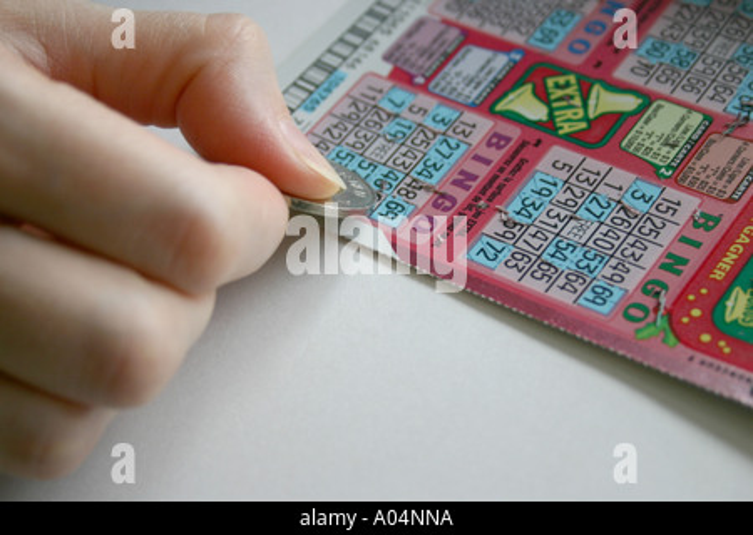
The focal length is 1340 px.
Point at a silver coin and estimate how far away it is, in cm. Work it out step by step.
Location: (342, 199)
Edge pixels: (293, 209), (373, 191)
Size in pixels = √((373 - 293)² + (209 - 191)²) = 82 px
Real size ≈ 1.4 cm
Depth = focal length × real size / size in pixels = 1340 × 1.4 / 82 = 22.9 cm
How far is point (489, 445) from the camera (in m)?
0.206
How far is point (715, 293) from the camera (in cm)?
21.4
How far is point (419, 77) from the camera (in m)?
0.252
